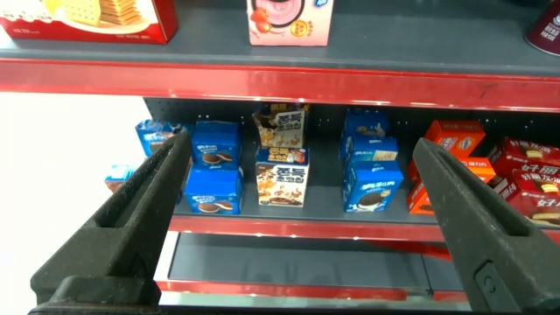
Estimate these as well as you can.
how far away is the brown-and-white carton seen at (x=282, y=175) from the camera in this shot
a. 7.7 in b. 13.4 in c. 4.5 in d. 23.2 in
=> d. 23.2 in
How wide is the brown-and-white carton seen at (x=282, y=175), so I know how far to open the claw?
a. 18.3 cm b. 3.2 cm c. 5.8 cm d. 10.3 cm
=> d. 10.3 cm
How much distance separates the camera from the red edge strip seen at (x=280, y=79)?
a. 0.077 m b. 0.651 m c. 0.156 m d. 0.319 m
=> d. 0.319 m
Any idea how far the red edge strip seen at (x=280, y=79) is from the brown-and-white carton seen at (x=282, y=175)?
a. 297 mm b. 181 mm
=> a. 297 mm
